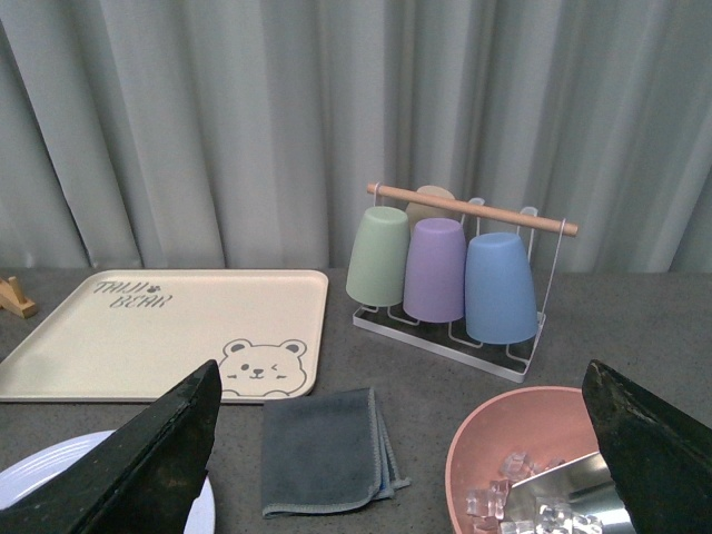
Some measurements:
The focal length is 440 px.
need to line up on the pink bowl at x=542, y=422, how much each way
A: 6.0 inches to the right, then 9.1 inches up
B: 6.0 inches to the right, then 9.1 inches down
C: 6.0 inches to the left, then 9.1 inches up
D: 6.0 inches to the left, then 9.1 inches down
B
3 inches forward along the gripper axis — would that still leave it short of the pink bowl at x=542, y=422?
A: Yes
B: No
A
